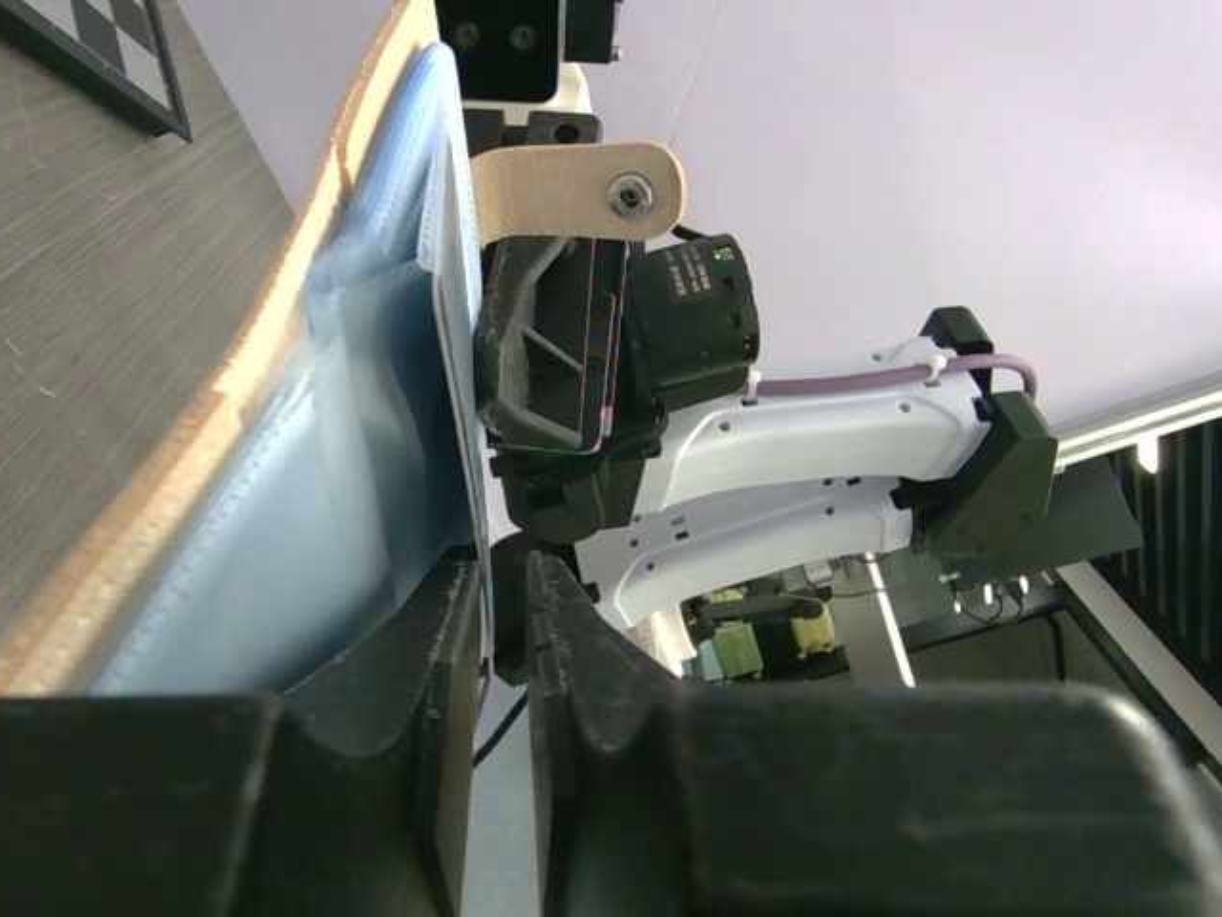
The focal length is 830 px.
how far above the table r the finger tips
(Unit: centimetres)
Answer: Around 20.5 centimeters.
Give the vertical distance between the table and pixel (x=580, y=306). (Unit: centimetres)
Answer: Around 22.7 centimeters.
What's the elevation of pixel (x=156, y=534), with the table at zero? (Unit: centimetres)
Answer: Around 20.2 centimeters.
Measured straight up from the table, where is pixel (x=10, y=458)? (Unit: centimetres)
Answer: Around 0.0 centimeters.
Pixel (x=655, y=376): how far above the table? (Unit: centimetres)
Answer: Around 23.8 centimeters.
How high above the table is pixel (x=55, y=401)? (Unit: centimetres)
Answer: Around 0.0 centimeters.
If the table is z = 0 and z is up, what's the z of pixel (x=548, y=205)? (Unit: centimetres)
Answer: Around 23.3 centimeters.
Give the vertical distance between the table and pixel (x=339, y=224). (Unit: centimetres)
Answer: Around 21.6 centimeters.
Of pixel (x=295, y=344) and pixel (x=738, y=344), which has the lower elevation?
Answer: Pixel (x=295, y=344).
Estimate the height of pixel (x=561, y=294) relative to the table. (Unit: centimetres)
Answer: Around 22.3 centimeters.
